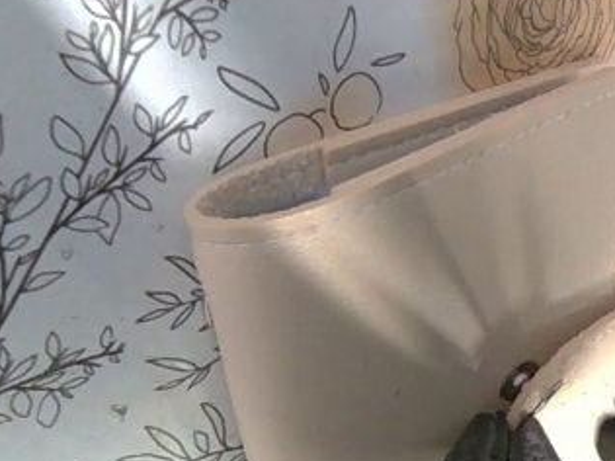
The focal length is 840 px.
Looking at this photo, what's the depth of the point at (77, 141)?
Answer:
10 cm
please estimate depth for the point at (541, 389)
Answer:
14 cm
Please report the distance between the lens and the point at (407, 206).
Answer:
11 cm
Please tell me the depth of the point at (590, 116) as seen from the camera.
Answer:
12 cm
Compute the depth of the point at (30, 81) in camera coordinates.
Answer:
10 cm
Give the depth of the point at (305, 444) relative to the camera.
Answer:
12 cm
